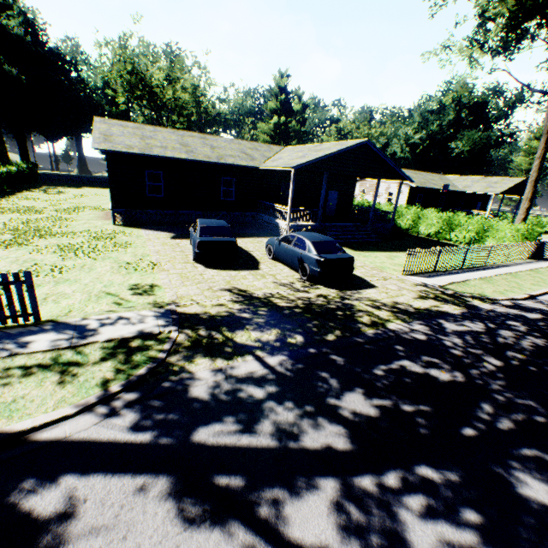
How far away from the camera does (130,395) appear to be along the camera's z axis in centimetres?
471

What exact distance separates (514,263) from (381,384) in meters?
17.6

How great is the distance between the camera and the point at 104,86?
76250 mm

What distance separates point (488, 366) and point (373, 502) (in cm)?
493

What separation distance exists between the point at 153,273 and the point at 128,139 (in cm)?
1204

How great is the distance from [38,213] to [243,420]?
22810mm

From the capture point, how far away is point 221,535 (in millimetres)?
2994

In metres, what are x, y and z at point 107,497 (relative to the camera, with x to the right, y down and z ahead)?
(-1.97, 2.64, 3.24)

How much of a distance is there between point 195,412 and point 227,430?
64cm

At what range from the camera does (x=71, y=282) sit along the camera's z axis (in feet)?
29.3

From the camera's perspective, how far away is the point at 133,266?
10.6 meters

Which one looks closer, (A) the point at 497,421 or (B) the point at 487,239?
(A) the point at 497,421

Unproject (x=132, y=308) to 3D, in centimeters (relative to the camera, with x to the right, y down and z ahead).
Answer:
(-384, 94, 743)

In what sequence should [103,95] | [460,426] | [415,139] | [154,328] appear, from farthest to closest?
[103,95]
[415,139]
[154,328]
[460,426]

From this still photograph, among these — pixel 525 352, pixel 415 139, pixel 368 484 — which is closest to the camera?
pixel 368 484

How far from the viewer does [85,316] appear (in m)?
6.83

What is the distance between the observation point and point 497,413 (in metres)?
5.09

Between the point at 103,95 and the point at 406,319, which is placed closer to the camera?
the point at 406,319

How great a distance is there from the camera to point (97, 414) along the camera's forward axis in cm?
429

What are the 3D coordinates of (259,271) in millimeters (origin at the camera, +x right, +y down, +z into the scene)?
(-597, -90, 11570)

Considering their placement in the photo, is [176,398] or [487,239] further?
[487,239]

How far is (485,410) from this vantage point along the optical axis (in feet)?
16.8

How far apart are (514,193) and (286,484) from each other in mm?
48777
